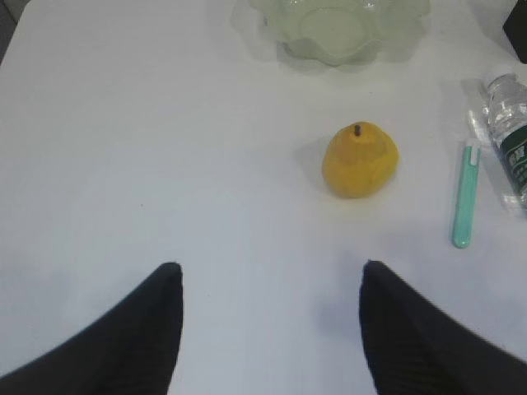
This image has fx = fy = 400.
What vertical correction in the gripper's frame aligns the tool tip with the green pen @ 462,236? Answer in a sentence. It's 0.110 m down.
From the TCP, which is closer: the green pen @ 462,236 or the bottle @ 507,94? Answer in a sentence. It would be the green pen.
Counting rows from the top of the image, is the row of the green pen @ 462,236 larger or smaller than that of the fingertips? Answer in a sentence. The row number is smaller for the green pen @ 462,236.
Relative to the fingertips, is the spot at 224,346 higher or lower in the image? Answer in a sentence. The spot at 224,346 is lower in the image.
